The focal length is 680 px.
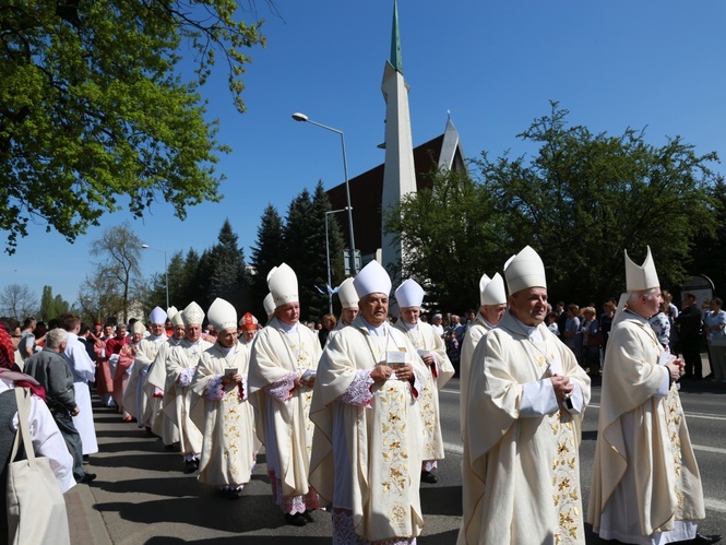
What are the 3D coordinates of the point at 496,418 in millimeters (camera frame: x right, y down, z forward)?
(801, 879, 4080)

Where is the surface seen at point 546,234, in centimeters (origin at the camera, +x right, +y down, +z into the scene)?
(732, -153, 2707)

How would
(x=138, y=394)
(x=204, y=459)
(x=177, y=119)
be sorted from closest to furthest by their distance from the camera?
(x=204, y=459)
(x=138, y=394)
(x=177, y=119)

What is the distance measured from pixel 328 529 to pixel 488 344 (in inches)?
113

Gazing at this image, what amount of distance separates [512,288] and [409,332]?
157 inches

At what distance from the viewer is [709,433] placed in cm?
931

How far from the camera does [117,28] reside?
12791 millimetres

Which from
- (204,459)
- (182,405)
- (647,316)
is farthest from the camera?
(182,405)

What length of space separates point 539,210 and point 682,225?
537cm

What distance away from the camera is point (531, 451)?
4.13 metres

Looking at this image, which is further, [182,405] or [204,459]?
[182,405]

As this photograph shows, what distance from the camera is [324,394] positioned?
17.0 feet

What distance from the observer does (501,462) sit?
4111 mm

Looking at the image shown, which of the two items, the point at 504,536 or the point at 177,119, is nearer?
the point at 504,536

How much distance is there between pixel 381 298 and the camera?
5.51 metres

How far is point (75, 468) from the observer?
28.2 feet

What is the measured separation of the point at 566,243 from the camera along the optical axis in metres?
26.7

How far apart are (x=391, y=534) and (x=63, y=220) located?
1218 cm

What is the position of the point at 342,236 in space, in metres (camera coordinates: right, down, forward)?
(-1.67, -2.91, 55.06)

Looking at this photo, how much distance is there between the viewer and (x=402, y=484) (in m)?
4.94

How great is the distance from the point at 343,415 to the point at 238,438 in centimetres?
278

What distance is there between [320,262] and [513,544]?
4796cm

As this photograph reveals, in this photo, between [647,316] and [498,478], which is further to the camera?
[647,316]
